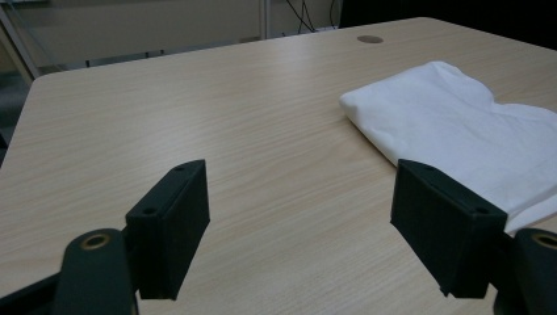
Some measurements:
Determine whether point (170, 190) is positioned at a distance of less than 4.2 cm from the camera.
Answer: No
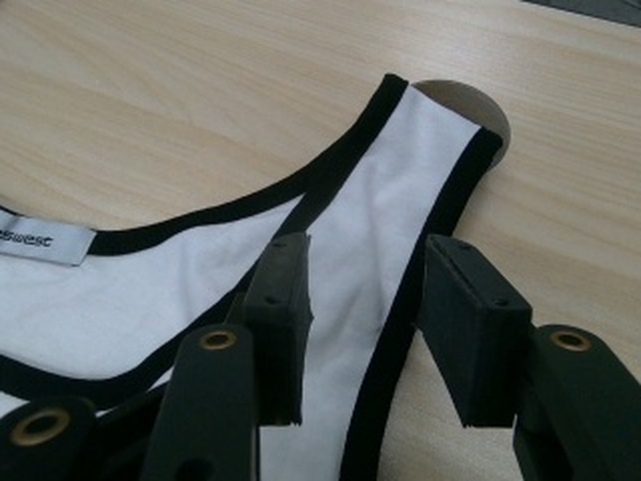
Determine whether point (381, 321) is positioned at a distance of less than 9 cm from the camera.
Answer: No
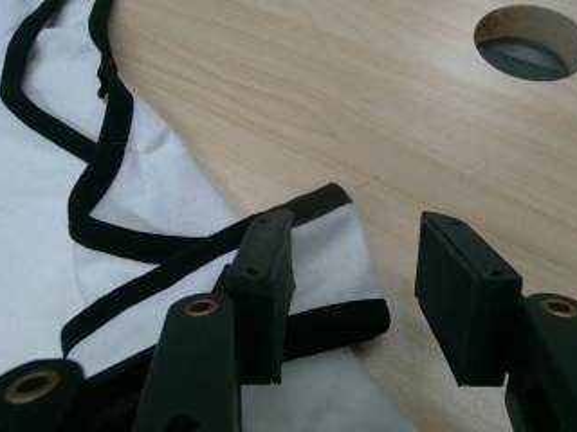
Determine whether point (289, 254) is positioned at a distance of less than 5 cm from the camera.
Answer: No
